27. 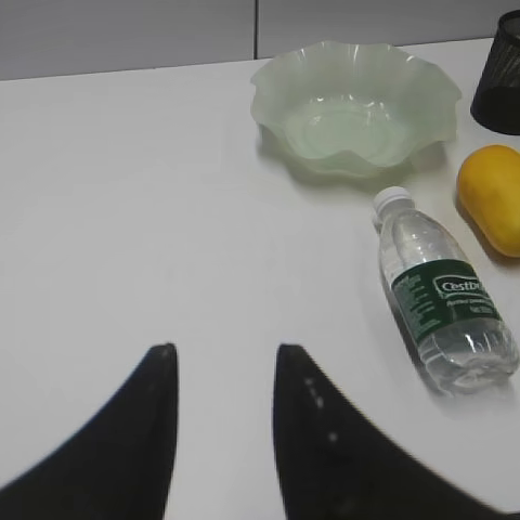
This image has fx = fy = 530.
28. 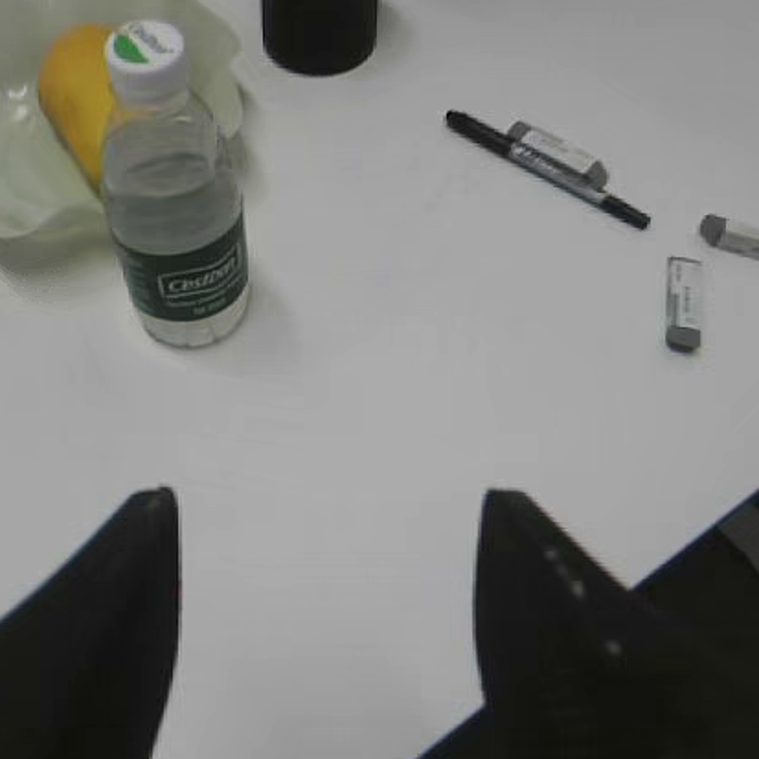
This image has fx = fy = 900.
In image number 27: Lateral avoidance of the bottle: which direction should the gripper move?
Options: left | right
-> left
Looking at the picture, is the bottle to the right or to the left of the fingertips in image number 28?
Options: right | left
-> left
